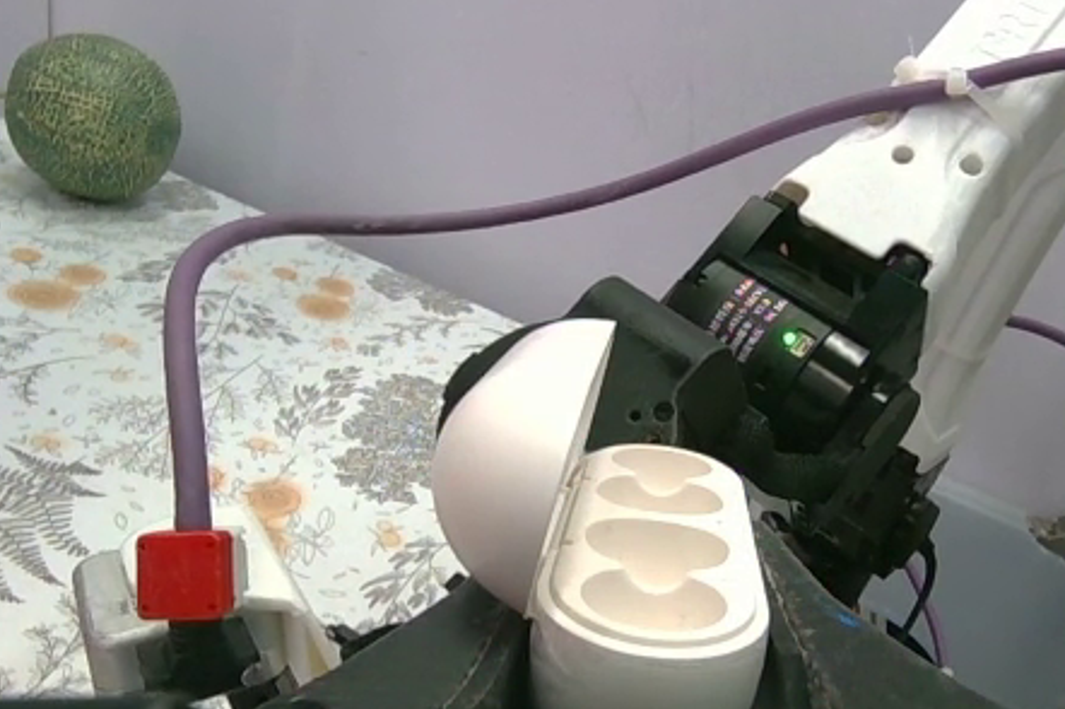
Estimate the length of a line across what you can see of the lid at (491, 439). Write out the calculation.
Physical span ≈ 1.5 cm
Edges: (446, 423), (573, 469)
Span in the image = sqrt((573 - 446)^2 + (469 - 423)^2) = 135 px
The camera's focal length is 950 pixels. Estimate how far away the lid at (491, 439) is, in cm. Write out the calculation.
Depth = focal length * physical span / span in the image = 950 * 1.5 / 135 = 10.6 cm
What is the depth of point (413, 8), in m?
0.769
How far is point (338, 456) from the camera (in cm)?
57.5
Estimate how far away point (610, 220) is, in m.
0.807
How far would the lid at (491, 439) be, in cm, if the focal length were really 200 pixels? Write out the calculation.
Depth = focal length * physical span / span in the image = 200 * 1.5 / 135 = 2.2 cm
